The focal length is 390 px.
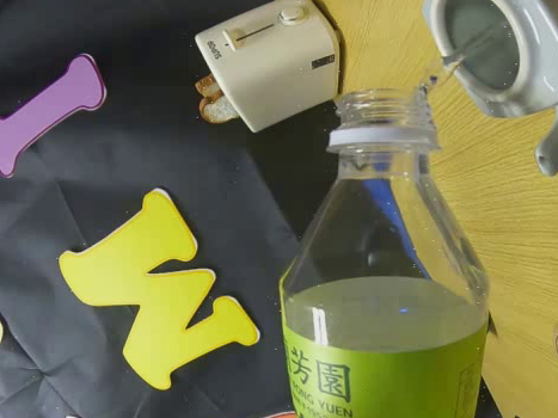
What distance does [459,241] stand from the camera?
0.091 meters

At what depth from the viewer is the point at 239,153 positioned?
0.665 meters

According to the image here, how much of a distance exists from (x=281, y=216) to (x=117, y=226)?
31.6cm

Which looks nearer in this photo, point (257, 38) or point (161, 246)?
point (257, 38)

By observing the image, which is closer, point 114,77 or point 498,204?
point 498,204

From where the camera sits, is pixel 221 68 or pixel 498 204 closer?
pixel 498 204

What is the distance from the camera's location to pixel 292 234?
64.3 cm

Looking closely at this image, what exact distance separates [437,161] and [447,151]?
0.115 ft

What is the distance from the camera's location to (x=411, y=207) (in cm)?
9.3

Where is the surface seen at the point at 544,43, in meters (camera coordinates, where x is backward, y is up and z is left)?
(-0.067, 0.049, -0.057)

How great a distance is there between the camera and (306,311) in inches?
3.59

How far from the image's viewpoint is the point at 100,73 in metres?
0.695

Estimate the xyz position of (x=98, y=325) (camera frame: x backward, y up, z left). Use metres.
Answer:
(-0.707, -0.246, 0.394)

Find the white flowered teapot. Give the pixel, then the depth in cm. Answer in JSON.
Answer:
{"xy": [535, 29], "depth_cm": 6.6}

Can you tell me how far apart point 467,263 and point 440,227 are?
0.043 ft

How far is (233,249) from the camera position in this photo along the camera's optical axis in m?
0.655

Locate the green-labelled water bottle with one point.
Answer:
[386, 363]

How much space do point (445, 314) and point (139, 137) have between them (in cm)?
71.7

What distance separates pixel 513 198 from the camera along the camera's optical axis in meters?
0.244
